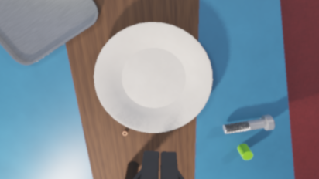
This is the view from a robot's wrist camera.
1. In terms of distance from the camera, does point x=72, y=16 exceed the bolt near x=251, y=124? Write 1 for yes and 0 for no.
0
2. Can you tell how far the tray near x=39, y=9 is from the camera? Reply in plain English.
That's 32.6 cm.
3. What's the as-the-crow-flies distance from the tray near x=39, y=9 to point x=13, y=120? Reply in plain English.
I'd say 24.7 cm.
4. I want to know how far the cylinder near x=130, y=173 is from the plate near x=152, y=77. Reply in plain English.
21.8 cm
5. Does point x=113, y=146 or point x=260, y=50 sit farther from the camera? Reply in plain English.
Point x=113, y=146 lies farther out.
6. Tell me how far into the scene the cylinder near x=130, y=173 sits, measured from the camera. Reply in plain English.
About 42.8 cm from the camera.
